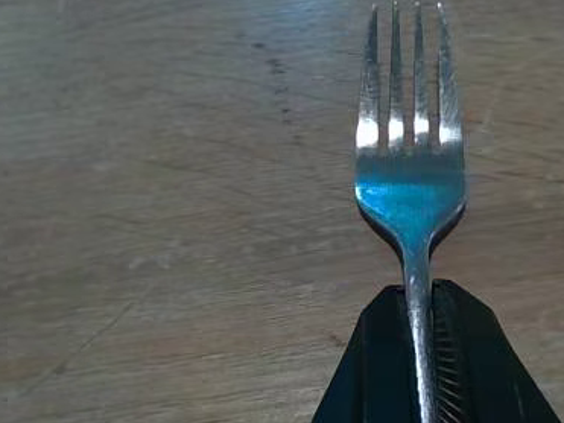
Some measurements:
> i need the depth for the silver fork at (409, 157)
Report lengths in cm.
~11.5 cm
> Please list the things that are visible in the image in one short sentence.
A metal fork, black gripper fingers and a scratched wooden surface are visible.
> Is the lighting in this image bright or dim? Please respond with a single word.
Dim
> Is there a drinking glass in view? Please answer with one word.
No
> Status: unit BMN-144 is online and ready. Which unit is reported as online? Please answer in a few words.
Unit BMN-144
